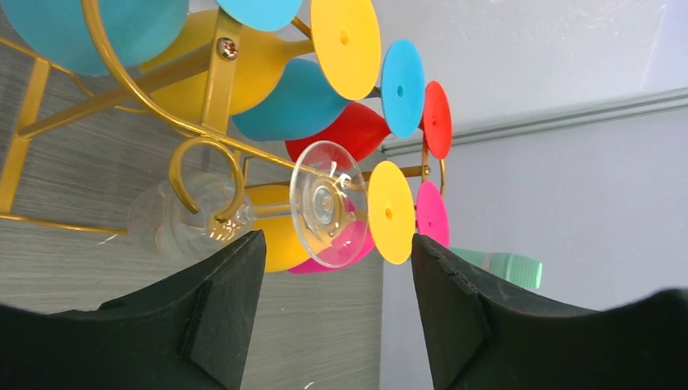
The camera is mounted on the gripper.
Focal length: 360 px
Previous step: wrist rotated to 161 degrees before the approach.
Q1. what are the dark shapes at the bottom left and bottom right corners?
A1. black gripper fingers

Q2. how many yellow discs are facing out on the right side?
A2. two

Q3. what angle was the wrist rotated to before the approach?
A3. 161 degrees

Q4. From the camera's point of view, is the surface at 548,199 more than 20 inches away? (yes/no)
A4. Yes.

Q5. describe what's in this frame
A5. A gold wire rack holds colorful stemmed glasses and a clear one on a grey surface, with two black gripper fingers in the foreground.

